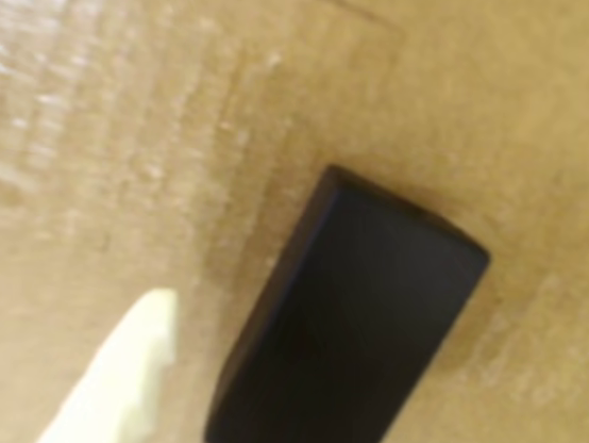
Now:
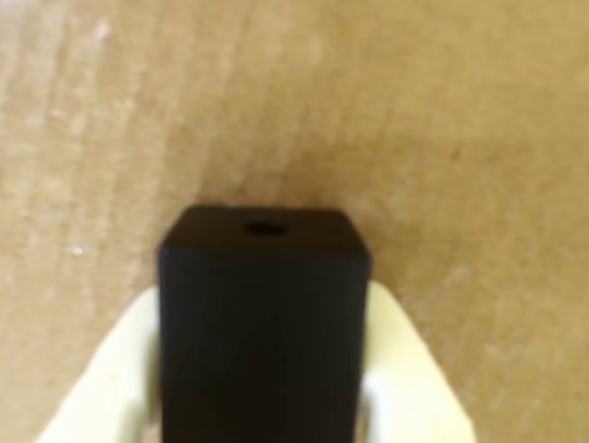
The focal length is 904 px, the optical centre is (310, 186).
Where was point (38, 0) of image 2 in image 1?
[222, 30]
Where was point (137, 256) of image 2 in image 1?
[277, 251]
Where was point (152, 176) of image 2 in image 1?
[298, 184]
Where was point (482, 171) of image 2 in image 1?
[576, 195]
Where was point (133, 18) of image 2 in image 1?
[299, 50]
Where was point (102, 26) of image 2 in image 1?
[274, 55]
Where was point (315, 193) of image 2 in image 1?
[435, 206]
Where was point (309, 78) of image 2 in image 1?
[441, 108]
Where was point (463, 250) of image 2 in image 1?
[553, 262]
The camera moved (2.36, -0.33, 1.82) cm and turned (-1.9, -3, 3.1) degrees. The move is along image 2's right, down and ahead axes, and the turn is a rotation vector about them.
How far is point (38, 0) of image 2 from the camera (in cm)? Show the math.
In image 1: (222, 30)
Lens distortion: small
Corrected for the turn = (222, 30) rotated by (1.9, 3, -3.1) degrees = (260, 3)
Disparity in x = 260 - 38 = 222 px
Pixels from centre = 260 - 310 = -50 px
Depth = (focal length × move right - pixels from centre × move ahead) / disparity = (904 × 2.36 - (-50) × 1.82) / 222 = (2133.44 - (-91)) / 222 = 2224.44 / 222 = 10.0 cm
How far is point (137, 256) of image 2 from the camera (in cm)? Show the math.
In image 1: (277, 251)
Lens distortion: small
Corrected for the turn = (277, 251) rotated by (1.9, 3, -3.1) degrees = (327, 221)
Disparity in x = 327 - 137 = 190 px
Pixels from centre = 327 - 310 = 17 px
Depth = (focal length × move right - pixels from centre × move ahead) / disparity = (904 × 2.36 - 17 × 1.82) / 190 = (2133.44 - 30.94) / 190 = 2102.5 / 190 = 11.1 cm
